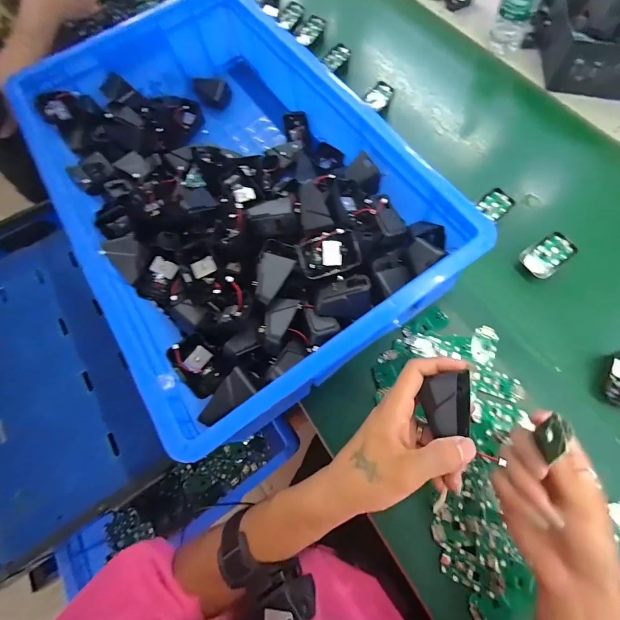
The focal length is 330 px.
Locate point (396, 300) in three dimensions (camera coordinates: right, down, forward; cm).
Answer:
(9.2, -1.2, 33.9)

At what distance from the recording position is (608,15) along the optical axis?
533 millimetres

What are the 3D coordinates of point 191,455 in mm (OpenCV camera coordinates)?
(-104, 129, 323)

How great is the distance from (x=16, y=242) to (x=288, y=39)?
0.74 meters

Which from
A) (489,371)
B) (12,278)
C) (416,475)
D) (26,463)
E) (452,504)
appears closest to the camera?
(416,475)

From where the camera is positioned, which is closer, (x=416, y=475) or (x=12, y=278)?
(x=416, y=475)

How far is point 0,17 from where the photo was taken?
61.2 centimetres

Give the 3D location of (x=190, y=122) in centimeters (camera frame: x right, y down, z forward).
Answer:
(-21.6, -35.2, 61.0)

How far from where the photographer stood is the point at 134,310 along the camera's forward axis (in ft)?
1.29

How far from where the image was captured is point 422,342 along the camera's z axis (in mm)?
446

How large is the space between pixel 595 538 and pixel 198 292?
1.428 feet

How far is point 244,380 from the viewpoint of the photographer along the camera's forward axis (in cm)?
37.9

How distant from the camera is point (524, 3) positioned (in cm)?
54.4

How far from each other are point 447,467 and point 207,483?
598 mm

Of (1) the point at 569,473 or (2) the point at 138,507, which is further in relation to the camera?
(2) the point at 138,507

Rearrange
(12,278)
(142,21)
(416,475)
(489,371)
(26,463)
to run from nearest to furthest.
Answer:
(416,475), (489,371), (142,21), (26,463), (12,278)

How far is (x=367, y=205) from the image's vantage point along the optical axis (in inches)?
16.58

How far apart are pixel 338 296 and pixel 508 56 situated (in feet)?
2.32

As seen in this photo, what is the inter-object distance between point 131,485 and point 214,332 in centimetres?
33.7

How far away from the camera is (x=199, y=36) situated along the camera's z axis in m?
0.59

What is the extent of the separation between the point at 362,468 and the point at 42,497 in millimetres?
648

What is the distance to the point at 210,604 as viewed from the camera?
328mm

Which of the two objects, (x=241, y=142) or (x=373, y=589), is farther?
(x=241, y=142)
